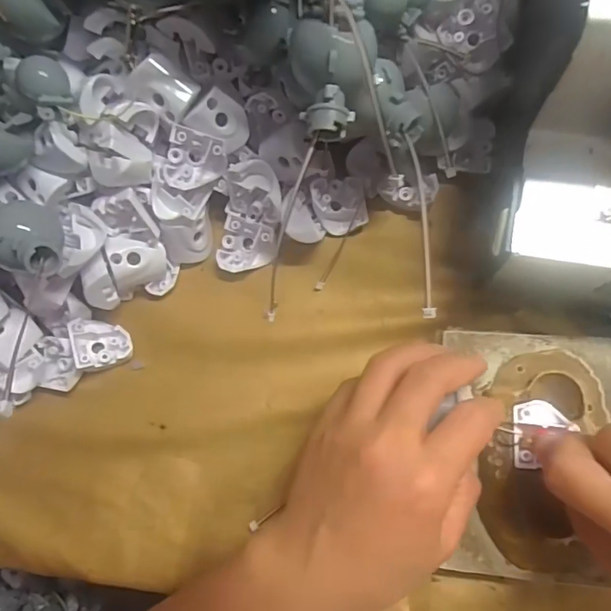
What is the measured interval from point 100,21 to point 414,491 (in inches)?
10.56

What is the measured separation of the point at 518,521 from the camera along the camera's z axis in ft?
0.77

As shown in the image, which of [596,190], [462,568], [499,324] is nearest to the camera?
[596,190]

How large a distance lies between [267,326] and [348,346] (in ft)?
0.16

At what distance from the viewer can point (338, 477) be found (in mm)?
205

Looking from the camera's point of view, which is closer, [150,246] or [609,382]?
[609,382]

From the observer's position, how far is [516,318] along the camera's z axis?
0.912 feet

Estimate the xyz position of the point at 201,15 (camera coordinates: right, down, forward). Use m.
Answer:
(-0.053, -0.148, 0.258)

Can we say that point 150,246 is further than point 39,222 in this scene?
Yes

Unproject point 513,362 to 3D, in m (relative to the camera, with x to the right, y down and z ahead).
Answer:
(0.105, 0.029, 0.254)

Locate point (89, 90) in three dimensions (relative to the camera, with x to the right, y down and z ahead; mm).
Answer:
(-106, -105, 248)

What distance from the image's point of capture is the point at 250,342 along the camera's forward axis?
0.972 ft

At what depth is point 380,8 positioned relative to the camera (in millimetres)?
224

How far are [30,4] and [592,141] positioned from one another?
265 millimetres

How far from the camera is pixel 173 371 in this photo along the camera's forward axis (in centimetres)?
30.1

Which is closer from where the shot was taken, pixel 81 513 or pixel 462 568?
pixel 462 568

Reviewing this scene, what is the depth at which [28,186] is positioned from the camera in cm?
28.1

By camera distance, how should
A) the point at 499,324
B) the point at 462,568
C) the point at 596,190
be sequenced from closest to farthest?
the point at 596,190
the point at 462,568
the point at 499,324

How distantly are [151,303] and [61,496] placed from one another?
0.12 metres

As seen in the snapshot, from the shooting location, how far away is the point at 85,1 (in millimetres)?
254

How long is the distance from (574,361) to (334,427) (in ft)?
0.42

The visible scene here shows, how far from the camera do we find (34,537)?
294mm

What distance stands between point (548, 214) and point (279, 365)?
0.16 m
